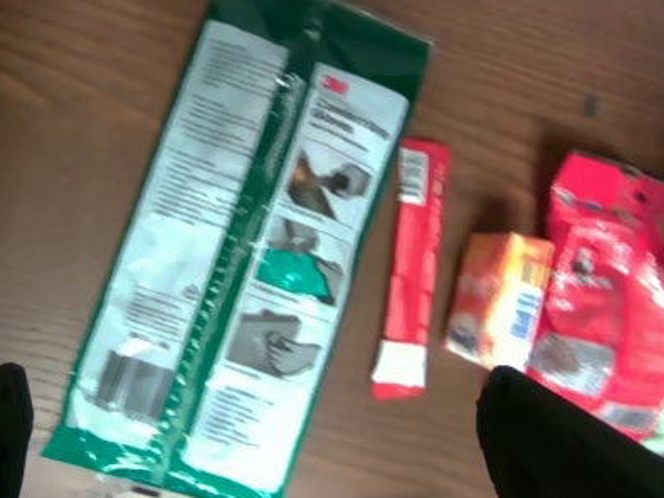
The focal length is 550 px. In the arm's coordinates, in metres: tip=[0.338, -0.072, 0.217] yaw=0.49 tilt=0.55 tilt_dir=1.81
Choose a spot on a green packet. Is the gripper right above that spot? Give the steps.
Green packet: pixel (210, 333)
Where the gripper would land: (191, 288)
Offset right in the picture ≈ 0.011 m
Offset up in the picture ≈ -0.025 m
Picture right, in the arm's axes = (cos(yaw), sin(yaw)) = (cos(0.49), sin(0.49)) = (0.882, 0.471)
Picture up, in the arm's axes = (-sin(yaw), cos(yaw)) = (-0.471, 0.882)
Move = offset right * picture right + offset up * picture up = 0.011 * (0.882, 0.471) + (-0.025) * (-0.471, 0.882) = (0.021, -0.017) m
New position = tip + move = (0.338, -0.072) + (0.021, -0.017) = (0.359, -0.089) m
Length of the move = sqrt(0.021^2 + (-0.017)^2) = 0.027 m
Lined up (within 0.02 m)? 0.027 >= 0.02, so no
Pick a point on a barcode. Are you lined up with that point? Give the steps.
Barcode: pixel (133, 384)
Where the gripper would land: (191, 288)
Offset right in the picture ≈ -0.031 m
Offset up in the picture ≈ -0.052 m
Picture right, in the arm's axes = (cos(yaw), sin(yaw)) = (cos(0.49), sin(0.49)) = (0.882, 0.471)
Picture up, in the arm's axes = (-sin(yaw), cos(yaw)) = (-0.471, 0.882)
Move = offset right * picture right + offset up * picture up = -0.031 * (0.882, 0.471) + (-0.052) * (-0.471, 0.882) = (-0.003, -0.060) m
New position = tip + move = (0.338, -0.072) + (-0.003, -0.060) = (0.335, -0.132) m
Length of the move = sqrt((-0.003)^2 + (-0.060)^2) = 0.060 m
Lined up (within 0.02 m)? 0.060 >= 0.02, so no
